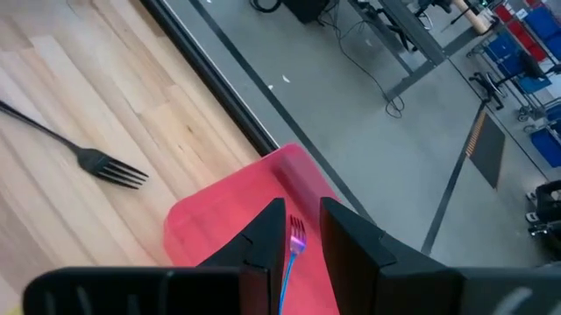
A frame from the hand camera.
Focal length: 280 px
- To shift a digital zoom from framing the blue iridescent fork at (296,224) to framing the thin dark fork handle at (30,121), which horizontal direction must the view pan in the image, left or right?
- left
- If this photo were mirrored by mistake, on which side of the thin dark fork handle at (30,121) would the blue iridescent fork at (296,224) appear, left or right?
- left
